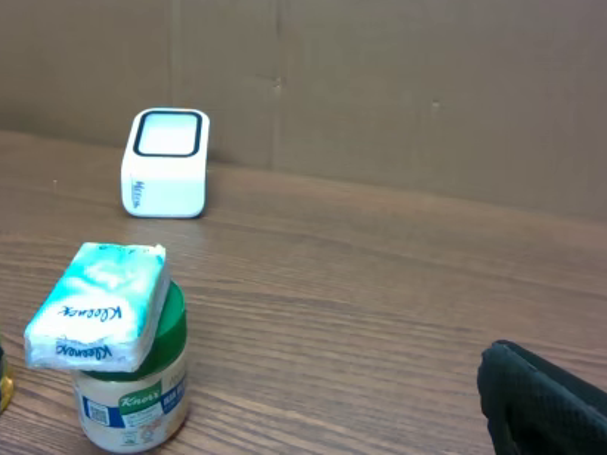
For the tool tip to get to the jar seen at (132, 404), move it 6.3 centimeters to the left, 13.6 centimeters down and 10.8 centimeters forward.
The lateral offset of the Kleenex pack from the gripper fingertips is 7.0 centimeters to the left.
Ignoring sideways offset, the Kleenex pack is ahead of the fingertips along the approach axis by 9.4 centimeters.
